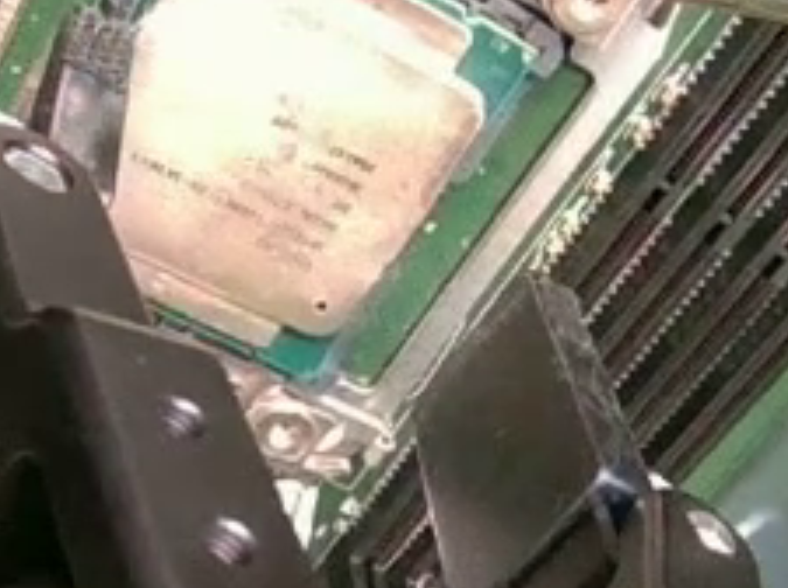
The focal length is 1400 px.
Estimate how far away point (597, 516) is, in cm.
12.6
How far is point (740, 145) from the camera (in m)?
0.18
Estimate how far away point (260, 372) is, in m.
0.19
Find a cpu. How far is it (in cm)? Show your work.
Pixel: (302, 120)
Opposite edges: (133, 41), (424, 217)
Span in pixels = √((424 - 133)² + (217 - 41)²) = 340 px
True span ≈ 4.2 cm
Distance = focal length · true span / span in pixels = 1400 · 4.2 / 340 = 17.3 cm
